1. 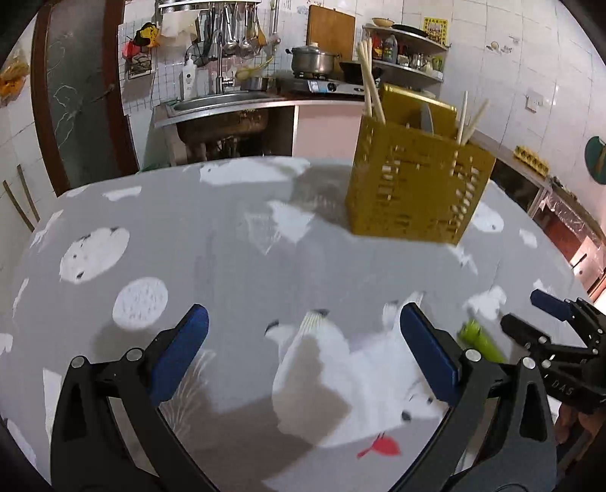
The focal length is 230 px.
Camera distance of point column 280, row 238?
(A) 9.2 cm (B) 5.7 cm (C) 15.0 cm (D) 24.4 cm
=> (D)
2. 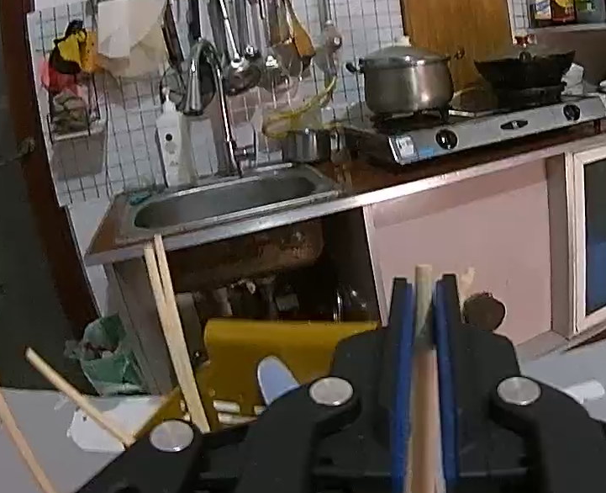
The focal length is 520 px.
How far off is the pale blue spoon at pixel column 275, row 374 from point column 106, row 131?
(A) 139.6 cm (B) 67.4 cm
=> (A)
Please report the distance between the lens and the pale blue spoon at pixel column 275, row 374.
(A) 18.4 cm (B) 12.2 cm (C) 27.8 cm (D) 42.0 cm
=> (C)
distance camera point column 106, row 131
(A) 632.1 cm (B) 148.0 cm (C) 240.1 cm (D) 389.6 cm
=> (B)
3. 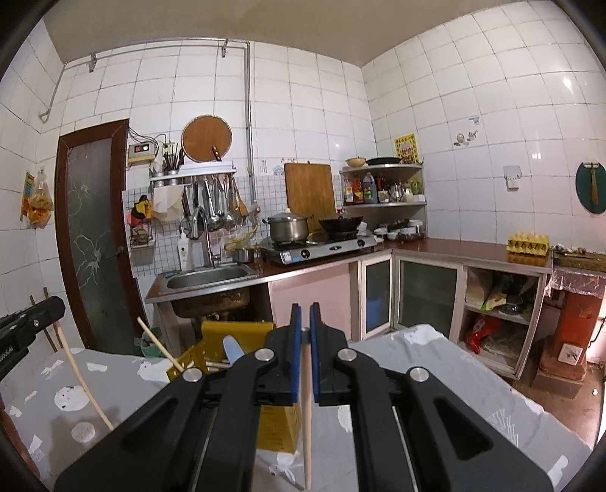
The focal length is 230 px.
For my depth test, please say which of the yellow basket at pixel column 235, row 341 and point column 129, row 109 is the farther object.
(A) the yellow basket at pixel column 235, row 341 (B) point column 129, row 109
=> (B)
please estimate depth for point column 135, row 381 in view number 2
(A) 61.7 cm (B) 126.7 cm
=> (B)
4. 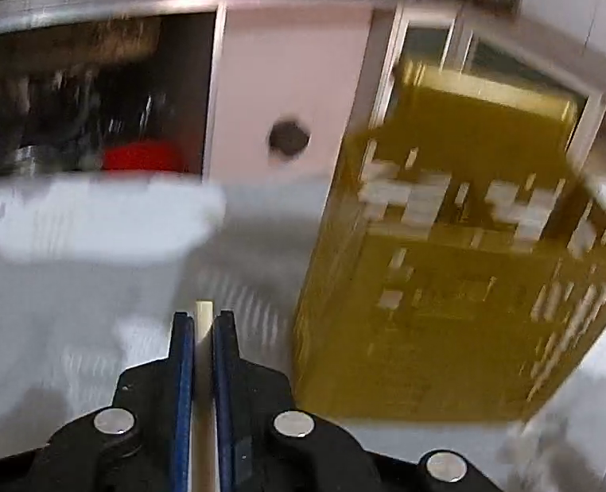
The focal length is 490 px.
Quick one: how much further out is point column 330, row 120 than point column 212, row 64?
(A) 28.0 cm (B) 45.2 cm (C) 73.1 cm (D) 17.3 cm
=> (B)
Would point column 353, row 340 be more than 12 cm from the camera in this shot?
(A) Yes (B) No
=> (A)
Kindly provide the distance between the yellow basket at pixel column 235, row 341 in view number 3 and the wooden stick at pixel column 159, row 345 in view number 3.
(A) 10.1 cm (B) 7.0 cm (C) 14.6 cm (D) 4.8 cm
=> (A)
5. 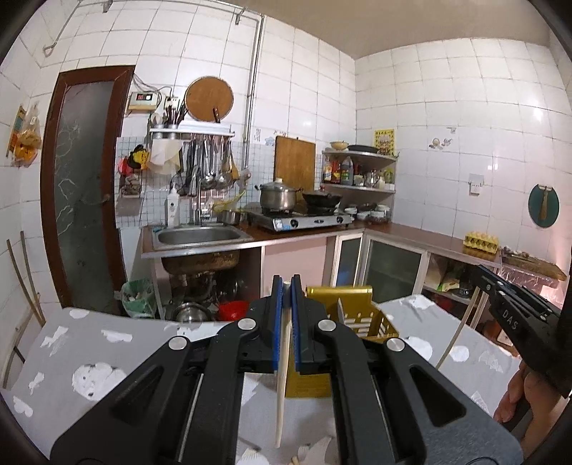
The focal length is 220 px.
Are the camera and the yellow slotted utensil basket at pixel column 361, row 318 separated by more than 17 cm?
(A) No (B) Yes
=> (B)
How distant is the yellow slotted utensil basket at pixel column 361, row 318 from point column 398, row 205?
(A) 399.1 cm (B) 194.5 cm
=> (B)
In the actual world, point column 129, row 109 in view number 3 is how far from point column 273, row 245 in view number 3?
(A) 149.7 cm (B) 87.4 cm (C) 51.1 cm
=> (A)
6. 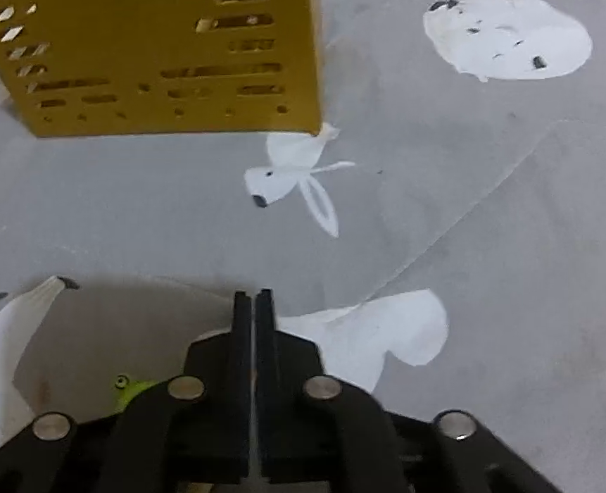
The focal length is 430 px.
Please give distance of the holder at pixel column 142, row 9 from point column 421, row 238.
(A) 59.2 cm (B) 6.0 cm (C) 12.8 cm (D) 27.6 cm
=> (C)
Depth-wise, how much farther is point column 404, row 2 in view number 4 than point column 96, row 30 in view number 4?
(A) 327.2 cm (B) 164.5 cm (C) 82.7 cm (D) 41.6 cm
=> (D)
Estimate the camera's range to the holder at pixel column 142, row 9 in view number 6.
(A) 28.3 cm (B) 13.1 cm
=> (B)
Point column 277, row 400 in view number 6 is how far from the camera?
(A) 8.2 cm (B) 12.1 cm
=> (A)
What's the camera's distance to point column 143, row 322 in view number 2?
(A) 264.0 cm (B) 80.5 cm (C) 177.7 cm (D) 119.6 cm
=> (D)
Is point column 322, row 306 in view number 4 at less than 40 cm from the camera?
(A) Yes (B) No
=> (A)
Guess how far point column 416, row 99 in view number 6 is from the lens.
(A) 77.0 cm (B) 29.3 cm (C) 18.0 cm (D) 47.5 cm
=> (C)
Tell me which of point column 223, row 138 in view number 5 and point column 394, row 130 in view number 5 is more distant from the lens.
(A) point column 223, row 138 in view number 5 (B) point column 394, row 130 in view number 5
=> (B)
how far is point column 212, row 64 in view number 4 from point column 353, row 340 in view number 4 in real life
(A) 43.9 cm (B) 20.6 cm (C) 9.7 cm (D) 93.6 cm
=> (D)
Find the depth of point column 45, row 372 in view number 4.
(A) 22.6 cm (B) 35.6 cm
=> (A)
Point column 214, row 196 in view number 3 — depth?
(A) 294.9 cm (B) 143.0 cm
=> (B)
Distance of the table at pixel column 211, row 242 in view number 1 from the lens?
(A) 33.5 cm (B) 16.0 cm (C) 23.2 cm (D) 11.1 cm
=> (C)
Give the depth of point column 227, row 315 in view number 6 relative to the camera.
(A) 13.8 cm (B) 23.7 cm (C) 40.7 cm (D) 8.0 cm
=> (A)
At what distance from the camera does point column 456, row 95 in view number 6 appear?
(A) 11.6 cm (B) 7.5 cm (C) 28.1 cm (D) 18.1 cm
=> (D)
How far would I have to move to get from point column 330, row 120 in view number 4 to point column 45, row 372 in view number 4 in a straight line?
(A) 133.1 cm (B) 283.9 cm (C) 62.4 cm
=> (A)
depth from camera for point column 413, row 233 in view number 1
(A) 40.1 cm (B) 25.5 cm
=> (B)
